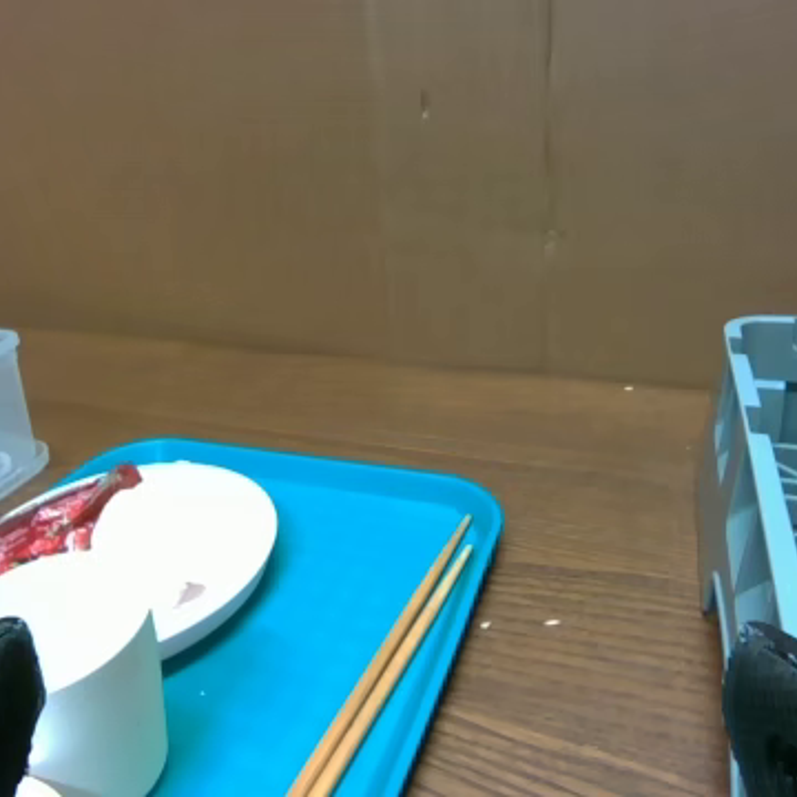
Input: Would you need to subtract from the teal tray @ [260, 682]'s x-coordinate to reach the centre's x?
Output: No
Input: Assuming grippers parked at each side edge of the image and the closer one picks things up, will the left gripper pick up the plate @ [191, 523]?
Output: Yes
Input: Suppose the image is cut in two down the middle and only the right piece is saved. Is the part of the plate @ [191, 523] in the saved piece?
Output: No
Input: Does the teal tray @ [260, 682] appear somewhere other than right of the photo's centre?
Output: Yes
